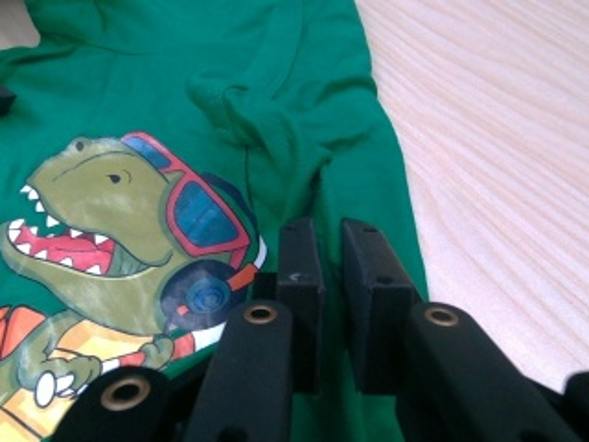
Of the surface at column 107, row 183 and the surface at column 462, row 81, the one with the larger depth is the surface at column 462, row 81.
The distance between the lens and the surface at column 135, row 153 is 18 cm.
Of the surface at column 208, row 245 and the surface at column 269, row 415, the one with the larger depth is the surface at column 208, row 245.
